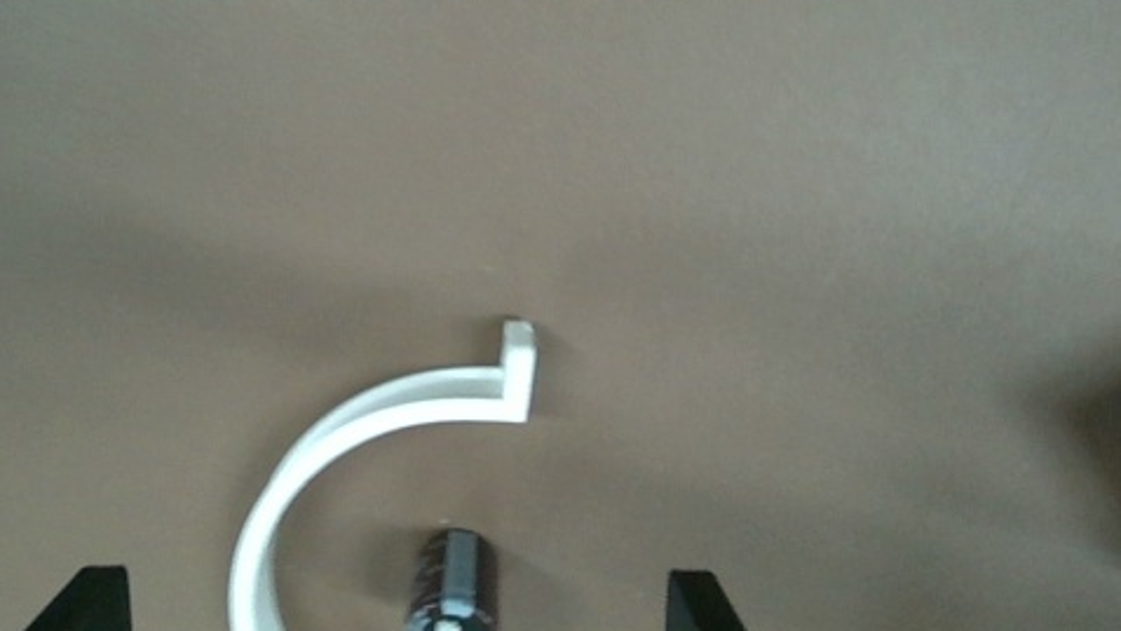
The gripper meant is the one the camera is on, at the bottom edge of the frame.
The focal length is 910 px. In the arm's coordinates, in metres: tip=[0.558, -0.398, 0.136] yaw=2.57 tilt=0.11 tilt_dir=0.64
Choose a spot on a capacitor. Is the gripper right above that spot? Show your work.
Capacitor: at (451, 601)
Where the gripper would land: (436, 406)
Gap right in the image ≈ 0.004 m
Gap up in the image ≈ -0.054 m
Image right, in the arm's axes = (cos(yaw), sin(yaw)) = (cos(2.57), sin(2.57)) = (-0.841, 0.541)
Image up, in the arm's axes = (-sin(yaw), cos(yaw)) = (-0.541, -0.841)
Move = gap right × image right + gap up × image up = 0.004 × (-0.841, 0.541) + (-0.054) × (-0.541, -0.841) = (0.026, 0.048) m
Goal = tip + move = (0.558, -0.398) + (0.026, 0.048) = (0.584, -0.350) m
Length of the move = √(0.026² + 0.048²) = 0.055 m
Lined up (within 0.02 m)? 0.055 ≥ 0.02, so no
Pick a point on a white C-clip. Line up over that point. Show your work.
White C-clip: at (254, 582)
Where the gripper would land: (436, 406)
Gap right in the image ≈ -0.063 m
Gap up in the image ≈ -0.062 m
Image right, in the arm's axes = (cos(yaw), sin(yaw)) = (cos(2.57), sin(2.57)) = (-0.841, 0.541)
Image up, in the arm's axes = (-sin(yaw), cos(yaw)) = (-0.541, -0.841)
Move = gap right × image right + gap up × image up = -0.063 × (-0.841, 0.541) + (-0.062) × (-0.541, -0.841) = (0.087, 0.018) m
Goal = tip + move = (0.558, -0.398) + (0.087, 0.018) = (0.645, -0.380) m
Length of the move = √(0.087² + 0.018²) = 0.089 m
Lined up to begin with (within 0.02 m)? 0.089 ≥ 0.02, so no
